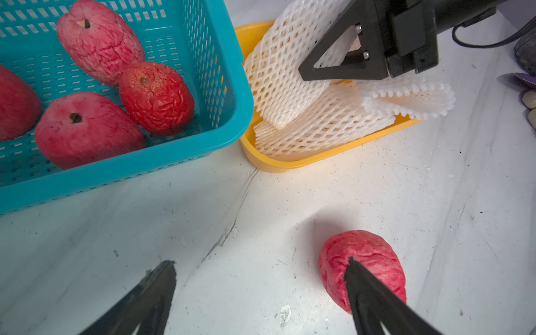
If this photo were printed on thin paper and viewed from the front, which side would the red apple @ 86,131 be on, left or right?
A: right
B: left
B: left
Want the red apple @ 86,131 farther from the image centre? Push it from which side, left or right?
A: left
B: right
B: right
